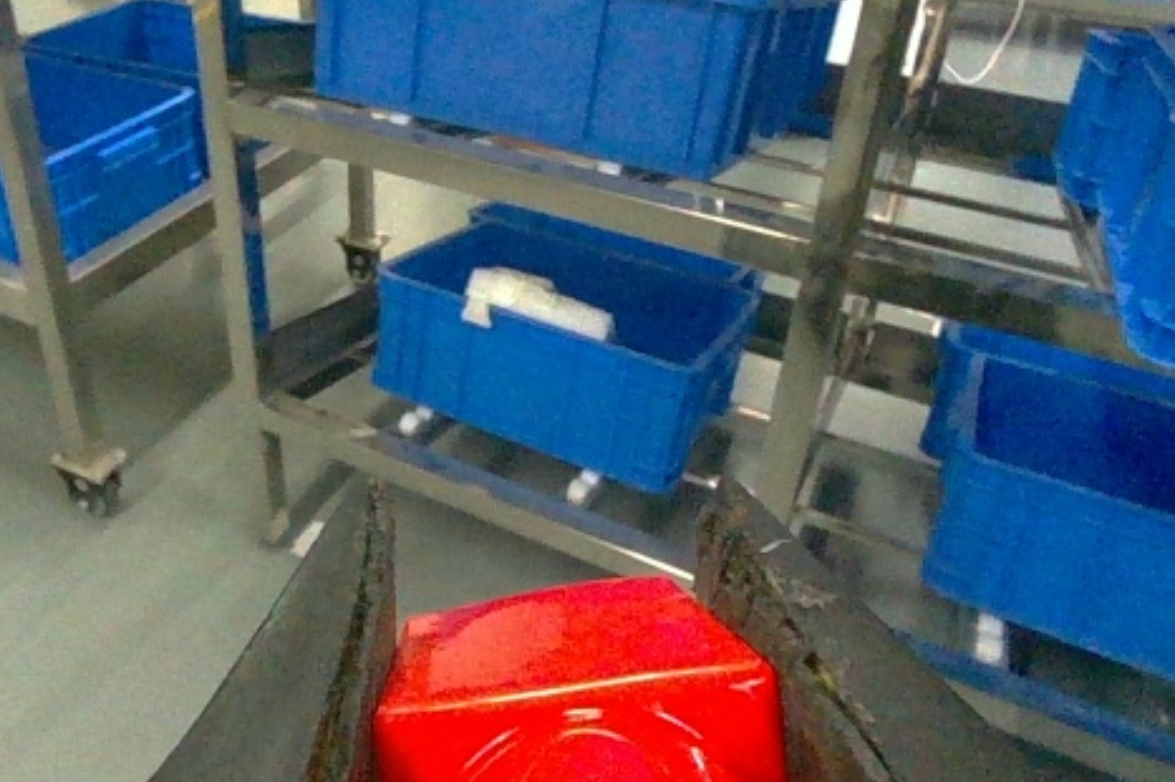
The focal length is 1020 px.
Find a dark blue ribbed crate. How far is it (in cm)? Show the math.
Position in the image: (619, 407)
Opposite edges: (381, 278), (729, 390)
Span in the image = √((729 - 381)² + (390 - 278)²) = 366 px
Physical span ≈ 45.7 cm
Distance from the camera = focal length · physical span / span in the image = 1020 · 45.7 / 366 = 127.4 cm
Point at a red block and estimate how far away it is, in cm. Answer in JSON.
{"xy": [588, 727], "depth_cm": 7.8}
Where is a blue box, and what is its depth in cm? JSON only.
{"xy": [119, 134], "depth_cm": 140.7}
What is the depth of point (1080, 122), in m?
1.098
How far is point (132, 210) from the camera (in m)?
1.476
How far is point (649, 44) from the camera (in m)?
0.918
